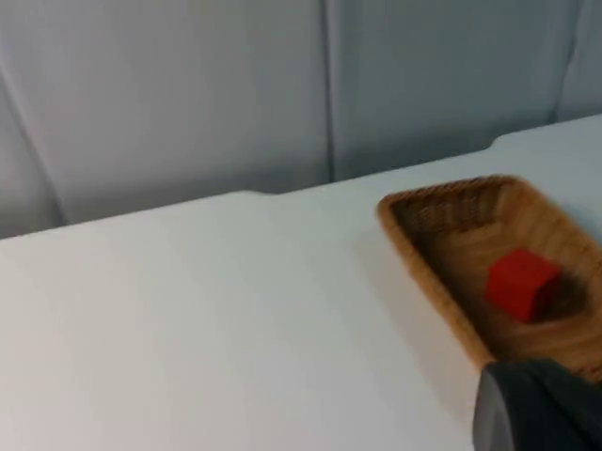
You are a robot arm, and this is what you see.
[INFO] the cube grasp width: 2.7 inches
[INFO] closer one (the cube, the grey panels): The cube
